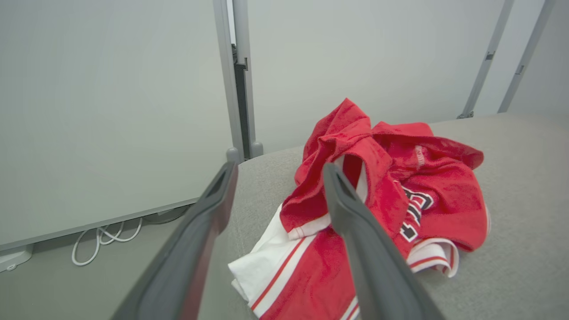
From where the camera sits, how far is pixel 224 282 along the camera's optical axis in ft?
0.85

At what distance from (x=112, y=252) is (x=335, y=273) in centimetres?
75.1

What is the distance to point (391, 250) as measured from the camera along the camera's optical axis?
64 millimetres

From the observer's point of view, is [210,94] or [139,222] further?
[139,222]

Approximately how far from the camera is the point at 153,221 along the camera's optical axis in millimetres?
745

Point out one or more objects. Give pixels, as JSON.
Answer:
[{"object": "clothing", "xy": [373, 209]}]

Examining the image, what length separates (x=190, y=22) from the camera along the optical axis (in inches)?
19.43

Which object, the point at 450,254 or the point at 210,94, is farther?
the point at 210,94

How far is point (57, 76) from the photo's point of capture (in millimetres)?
446

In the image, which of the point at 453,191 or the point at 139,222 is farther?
the point at 139,222

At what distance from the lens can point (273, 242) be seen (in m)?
0.23

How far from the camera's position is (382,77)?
777mm

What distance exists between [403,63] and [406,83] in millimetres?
88

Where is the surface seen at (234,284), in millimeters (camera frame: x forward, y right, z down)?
(229, -50, 134)

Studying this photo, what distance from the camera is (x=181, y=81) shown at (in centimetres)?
54.6

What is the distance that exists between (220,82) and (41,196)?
56.8cm

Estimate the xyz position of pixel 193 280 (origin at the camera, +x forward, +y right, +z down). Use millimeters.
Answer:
(60, -25, 34)

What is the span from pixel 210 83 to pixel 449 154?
54.3 centimetres
